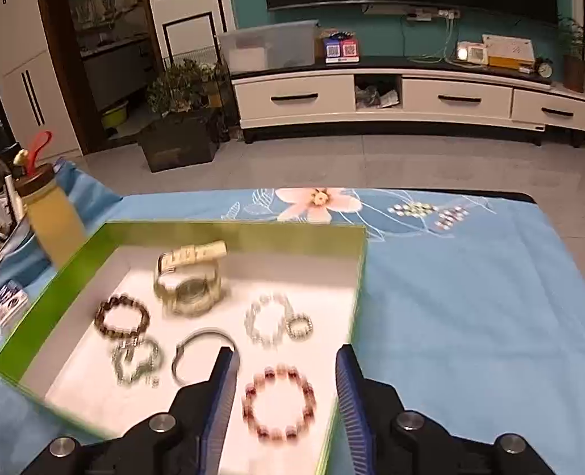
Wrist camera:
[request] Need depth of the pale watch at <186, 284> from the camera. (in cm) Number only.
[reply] 32.5
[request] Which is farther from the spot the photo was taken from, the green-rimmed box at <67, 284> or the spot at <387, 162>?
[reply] spot at <387, 162>
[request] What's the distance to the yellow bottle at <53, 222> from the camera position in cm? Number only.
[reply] 38.0
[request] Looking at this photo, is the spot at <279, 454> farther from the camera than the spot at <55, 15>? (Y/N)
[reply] N.
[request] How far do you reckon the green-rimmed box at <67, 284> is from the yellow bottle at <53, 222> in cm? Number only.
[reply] 14.7
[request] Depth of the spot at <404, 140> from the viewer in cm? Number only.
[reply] 168.9
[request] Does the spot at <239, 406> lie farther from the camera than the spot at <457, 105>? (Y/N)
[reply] N.
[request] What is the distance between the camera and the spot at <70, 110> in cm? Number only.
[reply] 214.6
